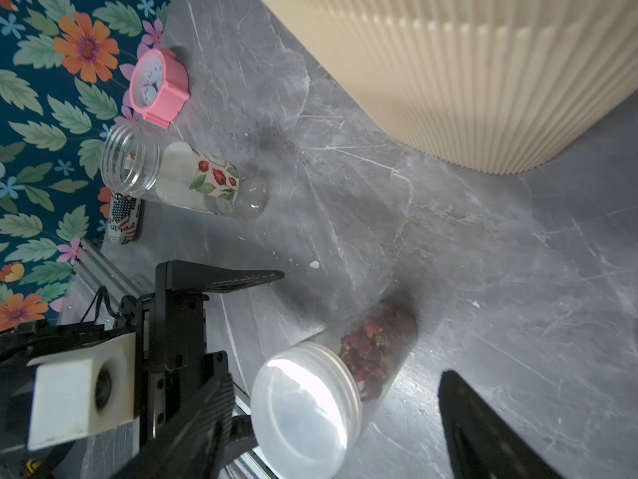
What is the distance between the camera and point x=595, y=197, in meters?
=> 0.211 meters
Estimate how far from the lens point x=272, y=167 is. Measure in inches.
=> 14.8 inches
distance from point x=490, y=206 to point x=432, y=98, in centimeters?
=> 15.4 centimeters
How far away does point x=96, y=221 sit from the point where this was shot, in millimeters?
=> 617 millimeters
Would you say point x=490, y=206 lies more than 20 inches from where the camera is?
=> nope
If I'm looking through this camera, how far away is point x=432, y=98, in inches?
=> 5.5 inches
